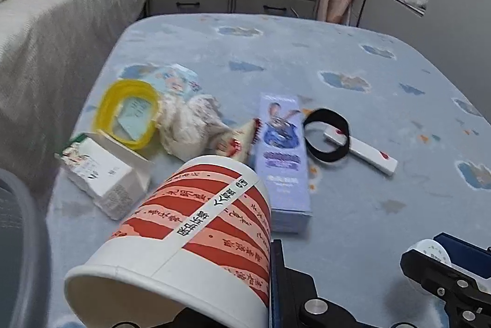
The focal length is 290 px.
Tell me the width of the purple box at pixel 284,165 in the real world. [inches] ~1.8 inches.
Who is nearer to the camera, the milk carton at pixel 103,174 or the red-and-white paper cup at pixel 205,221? The red-and-white paper cup.
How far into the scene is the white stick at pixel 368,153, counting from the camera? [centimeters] ~28.9 centimeters.
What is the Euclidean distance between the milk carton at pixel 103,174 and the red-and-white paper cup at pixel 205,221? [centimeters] ~16.4 centimeters.
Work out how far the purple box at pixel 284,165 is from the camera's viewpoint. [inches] ~9.2 inches.
